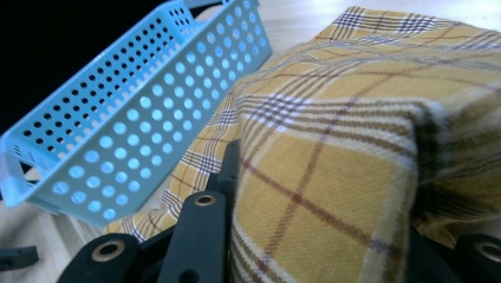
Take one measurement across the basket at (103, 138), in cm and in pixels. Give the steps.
True span ≈ 26.6 cm
Opposite edges: (32, 203), (258, 15)
Apparent span = √((258 − 32)² + (203 − 15)²) = 294 px
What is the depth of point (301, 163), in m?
0.06
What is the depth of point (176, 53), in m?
0.22
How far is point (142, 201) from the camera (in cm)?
24.0
